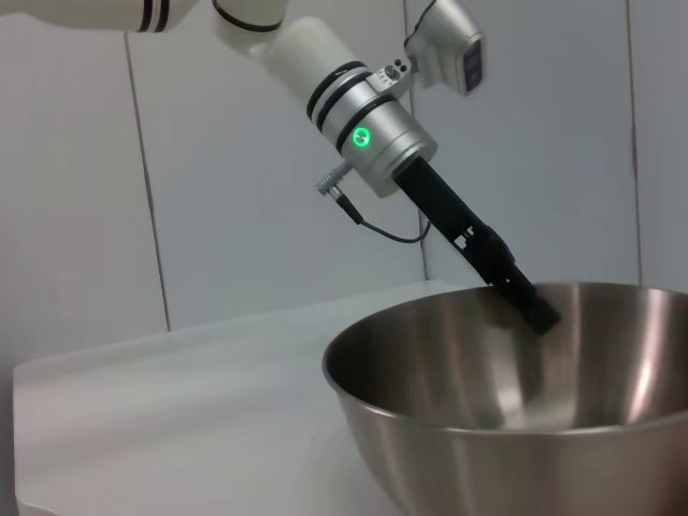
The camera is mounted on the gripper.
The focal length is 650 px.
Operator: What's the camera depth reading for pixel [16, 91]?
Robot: Approximately 76.5 cm.
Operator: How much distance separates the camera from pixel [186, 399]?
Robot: 58.3 cm or so.
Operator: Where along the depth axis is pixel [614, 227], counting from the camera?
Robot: Pixel [614, 227] sits about 70.6 cm away.
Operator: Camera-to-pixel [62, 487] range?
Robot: It's about 42.8 cm away.
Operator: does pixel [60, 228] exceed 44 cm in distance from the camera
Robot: yes
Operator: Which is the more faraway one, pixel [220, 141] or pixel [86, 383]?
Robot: My answer is pixel [220, 141].
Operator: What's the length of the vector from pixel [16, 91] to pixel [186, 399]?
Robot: They're about 44.1 cm apart.
